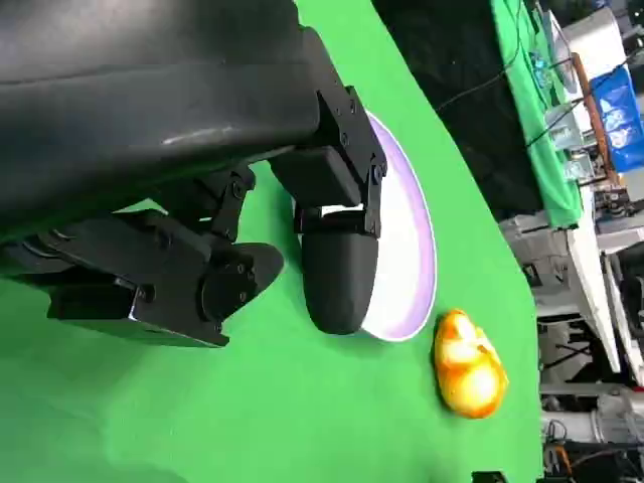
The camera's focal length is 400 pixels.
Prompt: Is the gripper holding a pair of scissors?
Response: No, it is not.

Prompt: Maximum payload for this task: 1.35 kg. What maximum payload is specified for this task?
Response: 1.35 kg

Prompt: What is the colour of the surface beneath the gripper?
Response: The surface beneath the gripper is bright green.

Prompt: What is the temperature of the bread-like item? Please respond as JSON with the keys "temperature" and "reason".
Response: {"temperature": null, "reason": "The temperature cannot be determined from a photo."}

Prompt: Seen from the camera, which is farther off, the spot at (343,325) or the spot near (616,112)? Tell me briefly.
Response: The spot near (616,112) is the farther one.

